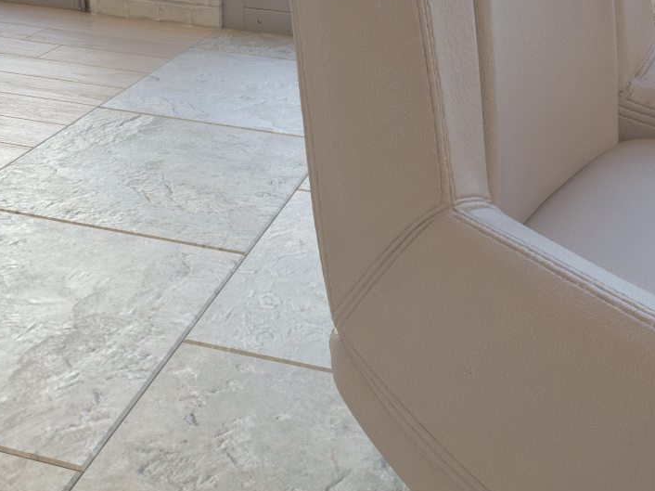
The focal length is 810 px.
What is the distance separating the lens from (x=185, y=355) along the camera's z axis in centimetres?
136

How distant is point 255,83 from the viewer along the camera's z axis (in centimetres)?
273

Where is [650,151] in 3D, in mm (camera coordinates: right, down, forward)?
(406, -112, 1096)

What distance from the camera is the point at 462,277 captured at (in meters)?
0.65

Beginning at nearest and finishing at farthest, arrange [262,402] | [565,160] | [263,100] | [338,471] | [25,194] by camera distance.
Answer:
[565,160] → [338,471] → [262,402] → [25,194] → [263,100]

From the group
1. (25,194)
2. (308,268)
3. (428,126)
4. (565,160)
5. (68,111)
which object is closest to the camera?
(428,126)

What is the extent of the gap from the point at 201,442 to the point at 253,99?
1.60 metres

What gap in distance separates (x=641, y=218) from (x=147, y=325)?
2.80ft

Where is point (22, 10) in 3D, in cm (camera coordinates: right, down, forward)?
(-120, -90, 340)

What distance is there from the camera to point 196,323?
1459 millimetres

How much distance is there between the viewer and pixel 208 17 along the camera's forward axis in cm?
329

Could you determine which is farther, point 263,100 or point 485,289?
point 263,100

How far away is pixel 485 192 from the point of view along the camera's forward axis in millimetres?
759

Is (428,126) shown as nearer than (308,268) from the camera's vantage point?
Yes

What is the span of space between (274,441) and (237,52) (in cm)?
210

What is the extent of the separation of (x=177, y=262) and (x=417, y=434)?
1043 millimetres

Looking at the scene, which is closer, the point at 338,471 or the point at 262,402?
the point at 338,471

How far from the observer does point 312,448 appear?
3.82 ft

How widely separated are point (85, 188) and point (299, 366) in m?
0.84

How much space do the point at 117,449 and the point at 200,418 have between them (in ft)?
0.46

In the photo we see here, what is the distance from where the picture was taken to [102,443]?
1.15m

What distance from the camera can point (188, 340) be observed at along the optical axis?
4.60ft

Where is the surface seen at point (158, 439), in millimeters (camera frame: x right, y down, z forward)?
(-250, 281, 1158)
